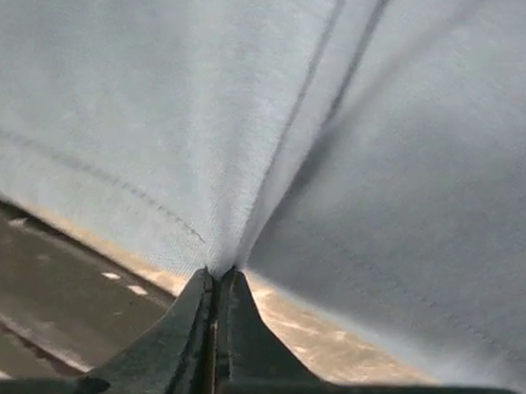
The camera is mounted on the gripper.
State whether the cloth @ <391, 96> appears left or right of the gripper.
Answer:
Going by the photo, right.
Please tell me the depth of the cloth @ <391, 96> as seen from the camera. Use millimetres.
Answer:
Estimated at 117 mm.
